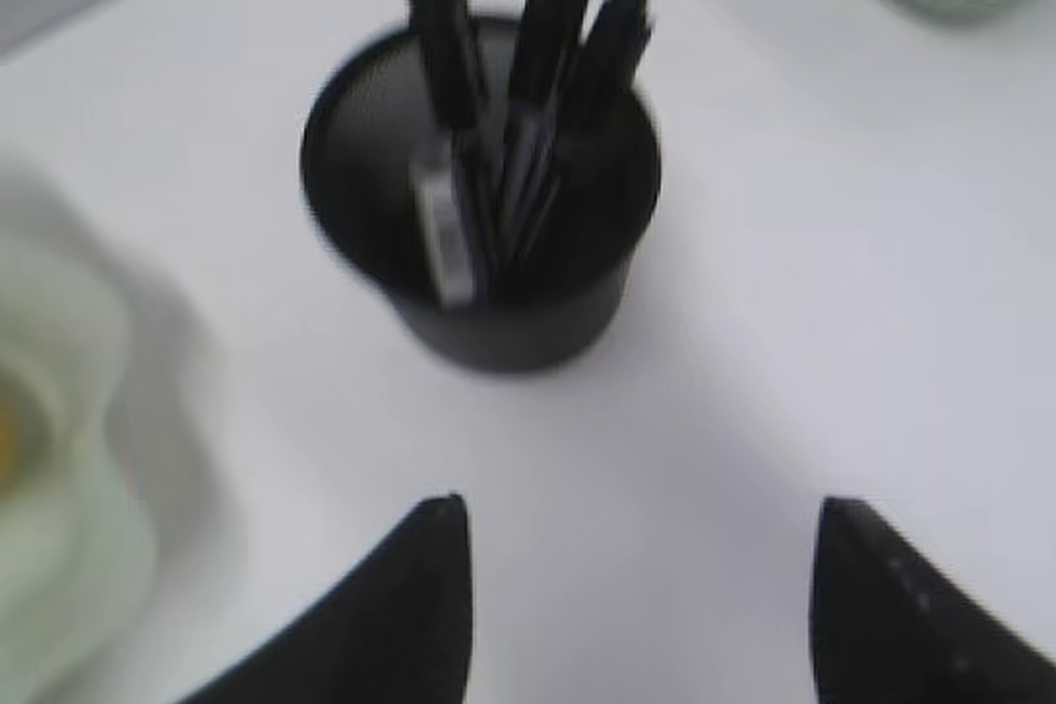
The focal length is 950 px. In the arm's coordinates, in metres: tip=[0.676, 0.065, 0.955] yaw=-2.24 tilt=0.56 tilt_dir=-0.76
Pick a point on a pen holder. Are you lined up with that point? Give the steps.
Pen holder: pixel (372, 113)
Where the gripper would land: (598, 533)
Offset right in the image ~ -0.058 m
Offset up in the image ~ 0.101 m
Image right, in the arm's axes = (cos(yaw), sin(yaw)) = (cos(-2.24), sin(-2.24)) = (-0.620, -0.784)
Image up, in the arm's axes = (-sin(yaw), cos(yaw)) = (0.784, -0.620)
Move = offset right * image right + offset up * image up = -0.058 * (-0.620, -0.784) + 0.101 * (0.784, -0.620) = (0.115, -0.017) m
New position = tip + move = (0.676, 0.065) + (0.115, -0.017) = (0.791, 0.048) m
Length of the move = sqrt(0.115**2 + (-0.017)**2) = 0.116 m
Lined up (within 0.02 m)? 0.116 >= 0.02, so no
